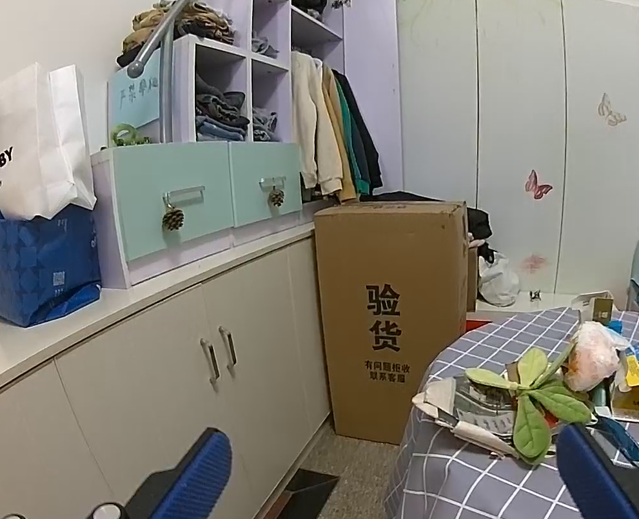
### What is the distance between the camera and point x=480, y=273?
1515 mm

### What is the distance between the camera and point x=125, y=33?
1032 mm

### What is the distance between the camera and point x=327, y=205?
1534 mm

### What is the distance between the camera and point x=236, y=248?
1071 mm

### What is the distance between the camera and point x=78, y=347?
551 mm

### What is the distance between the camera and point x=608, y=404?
313 mm

